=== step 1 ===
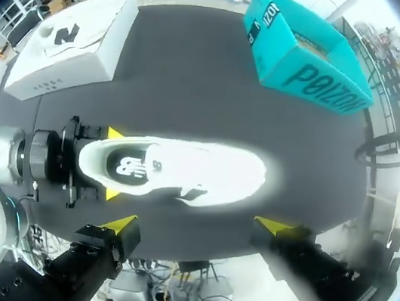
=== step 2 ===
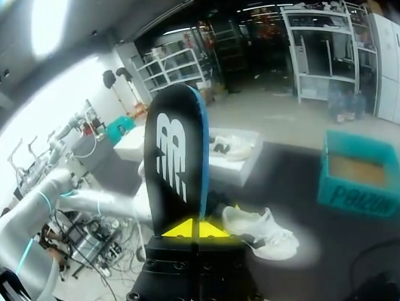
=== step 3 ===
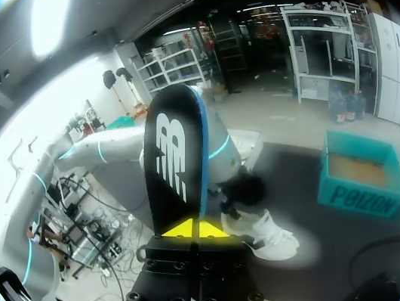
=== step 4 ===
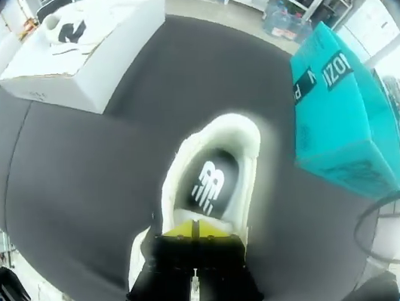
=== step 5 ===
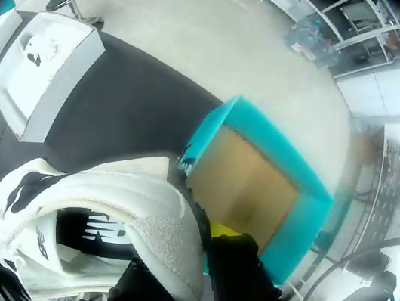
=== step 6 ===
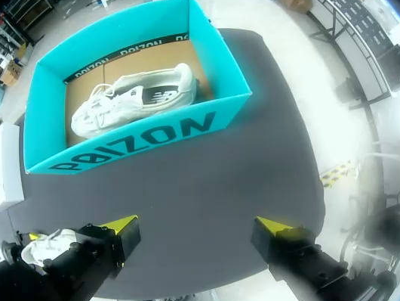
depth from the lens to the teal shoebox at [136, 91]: 25 cm
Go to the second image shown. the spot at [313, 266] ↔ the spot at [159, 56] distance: 450 cm
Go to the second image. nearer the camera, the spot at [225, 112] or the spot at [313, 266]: The spot at [313, 266]
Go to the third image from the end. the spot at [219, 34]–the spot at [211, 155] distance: 31 cm
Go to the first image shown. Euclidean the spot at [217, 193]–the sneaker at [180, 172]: 7 cm
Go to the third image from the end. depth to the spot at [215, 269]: 6 cm
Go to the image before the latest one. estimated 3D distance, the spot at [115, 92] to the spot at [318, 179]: 51 cm
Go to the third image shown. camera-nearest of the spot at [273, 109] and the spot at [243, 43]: The spot at [273, 109]
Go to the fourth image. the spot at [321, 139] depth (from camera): 19 cm
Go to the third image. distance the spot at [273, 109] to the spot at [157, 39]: 436 cm
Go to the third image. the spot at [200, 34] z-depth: 267 cm
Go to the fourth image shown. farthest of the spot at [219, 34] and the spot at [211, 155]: The spot at [219, 34]
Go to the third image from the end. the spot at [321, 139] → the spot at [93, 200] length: 35 cm
